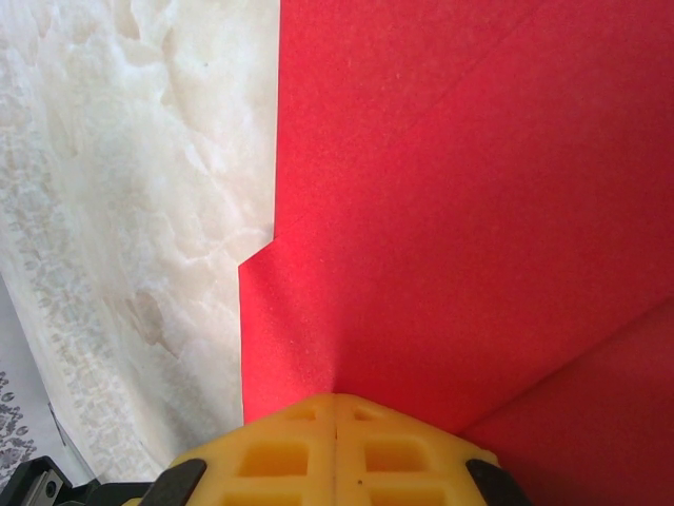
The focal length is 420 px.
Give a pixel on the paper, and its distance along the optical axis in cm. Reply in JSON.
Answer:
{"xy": [453, 211], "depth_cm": 5.8}

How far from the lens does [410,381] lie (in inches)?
2.90

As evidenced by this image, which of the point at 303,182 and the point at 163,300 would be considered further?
the point at 163,300

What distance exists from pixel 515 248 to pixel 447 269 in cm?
1.1

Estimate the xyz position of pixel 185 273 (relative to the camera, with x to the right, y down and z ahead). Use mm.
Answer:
(-47, 5, 128)

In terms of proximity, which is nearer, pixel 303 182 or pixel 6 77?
pixel 303 182

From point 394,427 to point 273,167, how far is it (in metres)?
0.054

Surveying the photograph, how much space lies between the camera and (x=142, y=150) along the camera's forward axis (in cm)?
12.4

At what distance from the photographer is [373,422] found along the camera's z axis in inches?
3.01

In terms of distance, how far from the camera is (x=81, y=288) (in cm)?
23.3

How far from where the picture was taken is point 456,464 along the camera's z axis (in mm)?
62

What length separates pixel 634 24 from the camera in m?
0.040

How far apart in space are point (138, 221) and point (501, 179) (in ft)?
0.418

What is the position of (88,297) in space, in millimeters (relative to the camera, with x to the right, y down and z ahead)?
(-138, 22, 228)

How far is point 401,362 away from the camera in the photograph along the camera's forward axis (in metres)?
0.074

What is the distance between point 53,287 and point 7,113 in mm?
122

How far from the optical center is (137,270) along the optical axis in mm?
158

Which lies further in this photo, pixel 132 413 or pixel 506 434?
pixel 132 413
